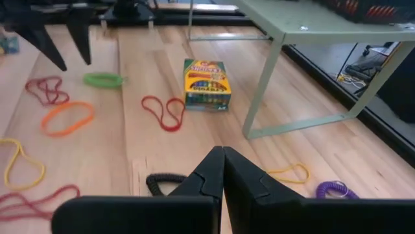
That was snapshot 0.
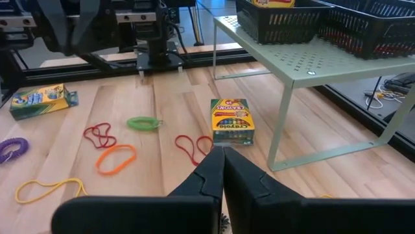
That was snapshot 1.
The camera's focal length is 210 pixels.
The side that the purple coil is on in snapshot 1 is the left.
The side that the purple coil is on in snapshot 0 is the right.
